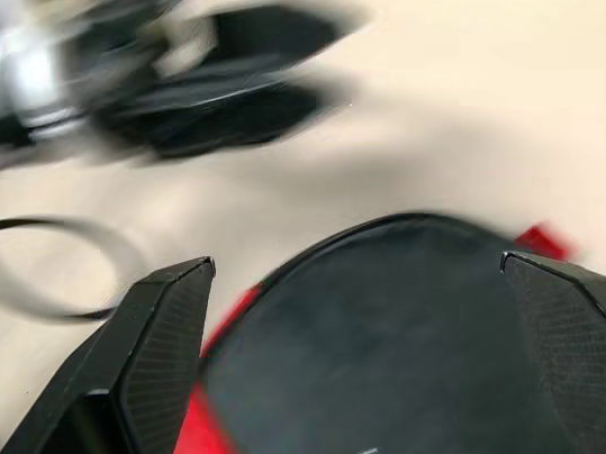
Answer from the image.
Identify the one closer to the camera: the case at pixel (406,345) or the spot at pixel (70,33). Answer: That's the spot at pixel (70,33).
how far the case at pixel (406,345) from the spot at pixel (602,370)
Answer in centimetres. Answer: About 13.6cm, straight-line.
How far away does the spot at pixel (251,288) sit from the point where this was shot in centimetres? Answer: I'd say 25.8cm.
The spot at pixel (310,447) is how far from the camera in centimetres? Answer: Approximately 19.3cm.
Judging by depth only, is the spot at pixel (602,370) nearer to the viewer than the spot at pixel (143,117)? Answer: yes
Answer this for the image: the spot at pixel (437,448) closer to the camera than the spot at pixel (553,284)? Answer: no
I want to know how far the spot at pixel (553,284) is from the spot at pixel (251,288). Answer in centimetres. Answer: 19.3cm
